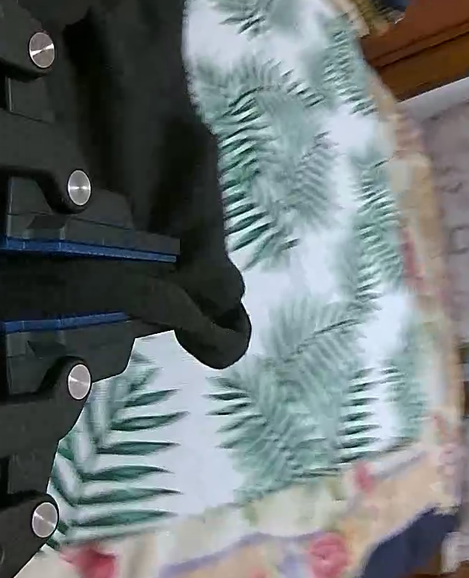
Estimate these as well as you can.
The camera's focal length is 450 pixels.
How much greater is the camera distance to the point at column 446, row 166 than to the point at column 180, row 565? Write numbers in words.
Five feet.
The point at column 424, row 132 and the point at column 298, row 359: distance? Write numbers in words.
Seven feet.
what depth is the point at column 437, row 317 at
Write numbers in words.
Four feet.
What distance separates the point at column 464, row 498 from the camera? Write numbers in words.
Six feet.
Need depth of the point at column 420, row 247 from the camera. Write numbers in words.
Four feet.
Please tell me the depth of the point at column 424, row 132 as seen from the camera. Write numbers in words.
Seven feet.
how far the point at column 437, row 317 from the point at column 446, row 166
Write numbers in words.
Four feet.
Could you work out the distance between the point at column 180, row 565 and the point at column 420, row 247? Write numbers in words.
Four feet.
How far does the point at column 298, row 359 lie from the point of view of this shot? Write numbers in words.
One foot.
